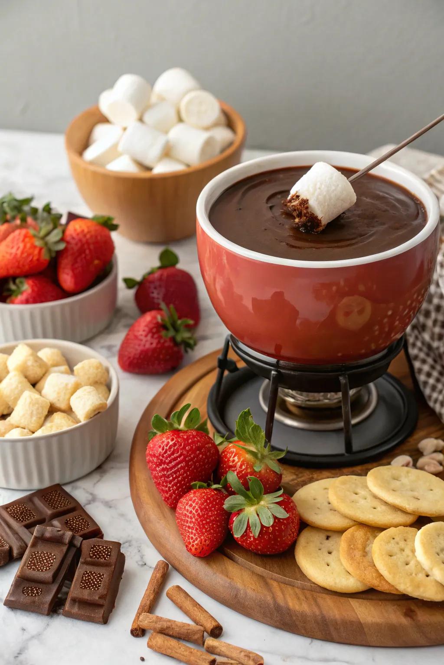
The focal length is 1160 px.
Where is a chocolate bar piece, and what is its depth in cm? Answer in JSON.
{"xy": [43, 570], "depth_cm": 62.8}
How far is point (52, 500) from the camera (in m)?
0.683
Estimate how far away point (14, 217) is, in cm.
84.9
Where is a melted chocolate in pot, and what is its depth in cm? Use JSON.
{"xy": [337, 240], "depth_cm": 65.1}
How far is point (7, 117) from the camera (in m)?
1.175
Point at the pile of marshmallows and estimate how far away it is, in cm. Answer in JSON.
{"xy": [157, 124], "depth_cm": 93.8}
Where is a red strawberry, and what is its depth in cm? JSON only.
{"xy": [180, 453], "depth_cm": 65.7}
